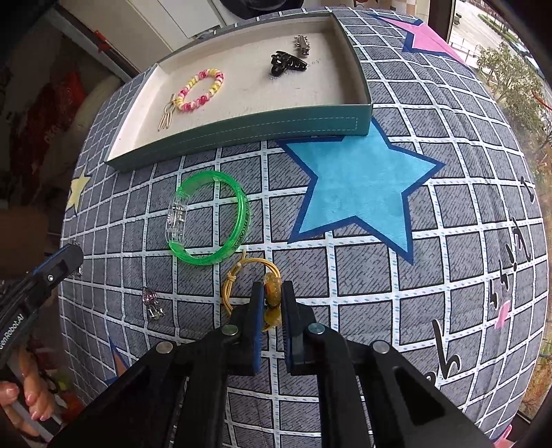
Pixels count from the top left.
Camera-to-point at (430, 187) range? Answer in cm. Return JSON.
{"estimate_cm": 12.2}

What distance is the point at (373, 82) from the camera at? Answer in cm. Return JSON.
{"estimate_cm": 15.0}

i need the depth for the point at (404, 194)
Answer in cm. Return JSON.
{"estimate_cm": 12.8}

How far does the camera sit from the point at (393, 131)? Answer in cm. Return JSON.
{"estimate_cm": 13.7}

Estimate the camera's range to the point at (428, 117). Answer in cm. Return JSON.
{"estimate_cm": 12.8}

